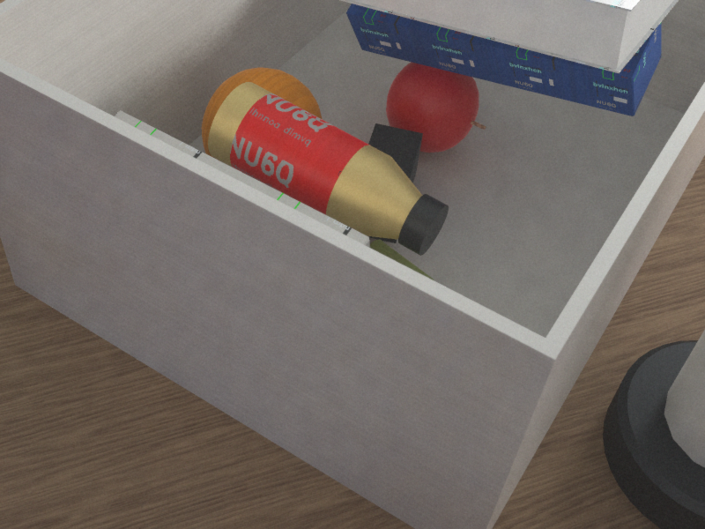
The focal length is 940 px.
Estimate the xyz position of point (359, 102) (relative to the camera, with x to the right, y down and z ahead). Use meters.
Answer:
(0.005, -0.116, 0.670)

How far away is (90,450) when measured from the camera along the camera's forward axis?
1.566ft

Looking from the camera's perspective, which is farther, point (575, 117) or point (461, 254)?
point (575, 117)

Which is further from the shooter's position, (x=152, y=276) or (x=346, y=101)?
(x=346, y=101)

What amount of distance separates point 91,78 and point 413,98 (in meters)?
0.201

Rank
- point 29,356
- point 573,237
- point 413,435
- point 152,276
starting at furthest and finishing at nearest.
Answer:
point 573,237 > point 29,356 > point 152,276 > point 413,435

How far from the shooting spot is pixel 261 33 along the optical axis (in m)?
0.644

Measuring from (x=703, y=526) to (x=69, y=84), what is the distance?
0.389 meters

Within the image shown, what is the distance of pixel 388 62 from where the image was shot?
704 mm

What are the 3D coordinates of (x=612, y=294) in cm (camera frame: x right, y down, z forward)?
(12.6, 1.5, 45.5)

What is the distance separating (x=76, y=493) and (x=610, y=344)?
306 mm

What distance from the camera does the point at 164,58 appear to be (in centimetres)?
55.8

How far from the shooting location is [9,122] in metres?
0.428

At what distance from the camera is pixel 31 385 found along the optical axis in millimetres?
500

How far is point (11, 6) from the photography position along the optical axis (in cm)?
43.6

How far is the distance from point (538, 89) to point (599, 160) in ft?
0.352

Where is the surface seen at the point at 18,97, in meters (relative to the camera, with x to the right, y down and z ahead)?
(-0.146, -0.073, 0.410)

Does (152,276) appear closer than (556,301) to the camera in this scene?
Yes

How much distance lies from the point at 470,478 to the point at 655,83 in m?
0.399

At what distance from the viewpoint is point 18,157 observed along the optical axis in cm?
44.4

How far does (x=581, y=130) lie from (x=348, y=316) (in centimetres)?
35.3

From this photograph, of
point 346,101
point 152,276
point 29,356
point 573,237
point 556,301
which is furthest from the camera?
point 346,101

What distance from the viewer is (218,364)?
1.530 ft
